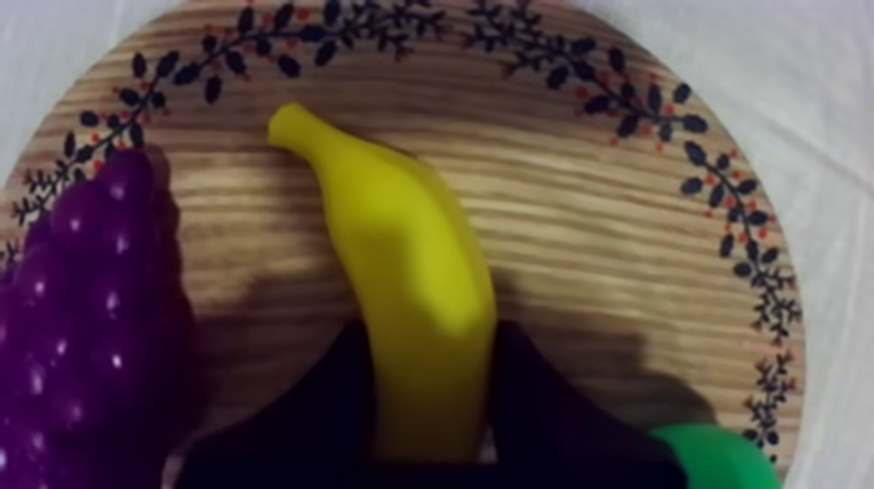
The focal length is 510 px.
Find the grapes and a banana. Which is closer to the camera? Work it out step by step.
Grapes: pixel (78, 340), depth ≈ 9.2 cm
Banana: pixel (403, 286), depth ≈ 11.4 cm
Comparison: 9.2 < 11.4
Answer: grapes
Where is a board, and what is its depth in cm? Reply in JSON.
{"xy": [587, 195], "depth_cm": 13.7}
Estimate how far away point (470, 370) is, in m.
0.117
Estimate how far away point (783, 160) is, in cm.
15.1
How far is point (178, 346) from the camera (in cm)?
12.3
